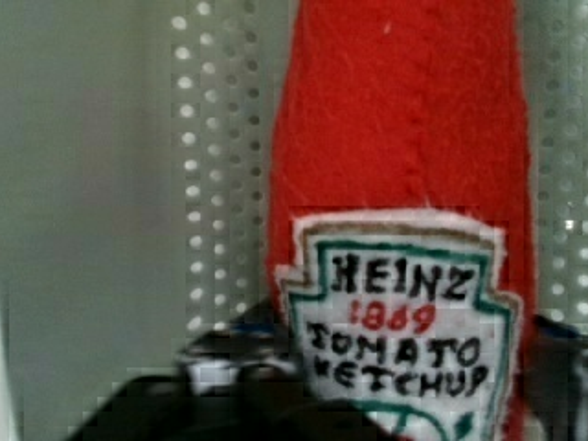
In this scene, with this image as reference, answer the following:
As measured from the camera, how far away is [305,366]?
0.124 metres

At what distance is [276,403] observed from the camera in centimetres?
9.8

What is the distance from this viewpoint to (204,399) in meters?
0.108

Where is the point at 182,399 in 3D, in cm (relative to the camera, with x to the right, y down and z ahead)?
(-2.0, 3.2, 10.2)

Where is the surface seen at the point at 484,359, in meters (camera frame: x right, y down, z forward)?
(0.041, 0.030, 0.123)

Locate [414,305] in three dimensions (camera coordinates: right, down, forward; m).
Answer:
(0.025, 0.018, 0.118)

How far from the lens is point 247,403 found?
10.1cm

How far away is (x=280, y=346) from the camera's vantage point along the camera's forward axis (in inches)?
4.85

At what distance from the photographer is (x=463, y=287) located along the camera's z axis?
0.389 ft

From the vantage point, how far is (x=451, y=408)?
123 mm

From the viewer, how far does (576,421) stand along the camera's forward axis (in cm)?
12.4

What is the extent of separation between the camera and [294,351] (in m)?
0.121
